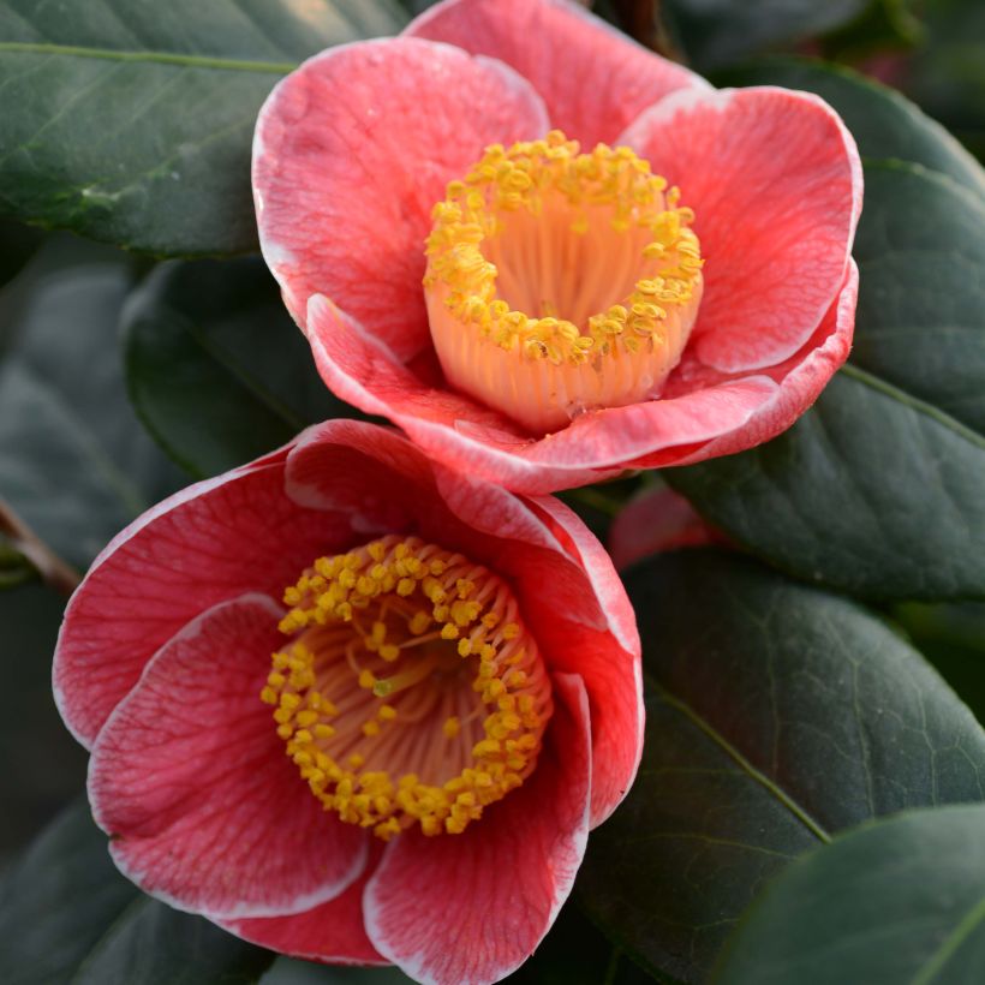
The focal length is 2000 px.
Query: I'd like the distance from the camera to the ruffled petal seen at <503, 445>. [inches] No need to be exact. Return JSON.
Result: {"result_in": 7}
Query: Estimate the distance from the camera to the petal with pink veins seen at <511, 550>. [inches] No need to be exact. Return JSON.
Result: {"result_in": 7}
